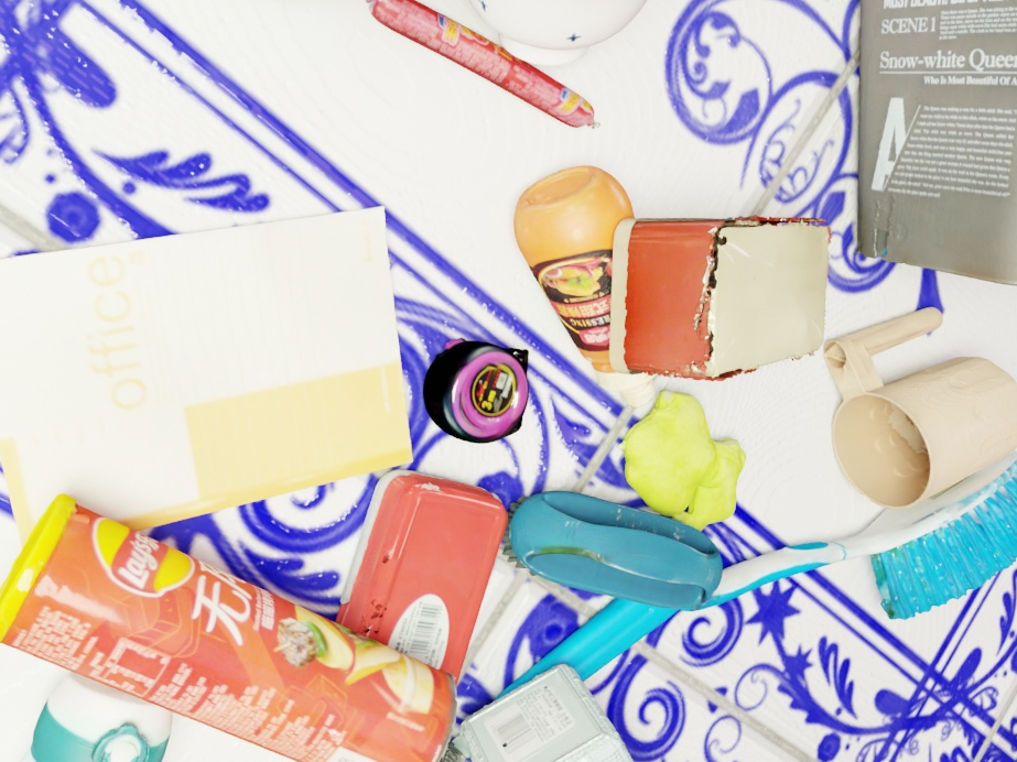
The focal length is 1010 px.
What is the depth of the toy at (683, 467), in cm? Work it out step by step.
Edge pixels: (639, 420), (730, 516)
Actual size across the view ≈ 8.5 cm
Size in the image = √((730 - 639)² + (516 - 420)²) = 132 px
Distance = focal length · actual size / size in the image = 1010 · 8.5 / 132 = 65.0 cm
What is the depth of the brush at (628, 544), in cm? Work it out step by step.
Edge pixels: (509, 524), (721, 577)
Actual size across the view ≈ 13.0 cm
Size in the image = √((721 - 509)² + (577 - 524)²) = 219 px
Distance = focal length · actual size / size in the image = 1010 · 13.0 / 219 = 60.0 cm
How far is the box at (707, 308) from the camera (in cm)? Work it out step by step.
Edge pixels: (611, 298), (826, 298)
Actual size across the view ≈ 12.2 cm
Size in the image = 826 - 611 = 215 px
Distance = focal length · actual size / size in the image = 1010 · 12.2 / 215 = 57.3 cm
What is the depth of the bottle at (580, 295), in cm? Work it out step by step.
Edge pixels: (593, 166), (624, 404)
Actual size across the view ≈ 13.9 cm
Size in the image = √((624 - 593)² + (404 - 166)²) = 240 px
Distance = focal length · actual size / size in the image = 1010 · 13.9 / 240 = 58.5 cm
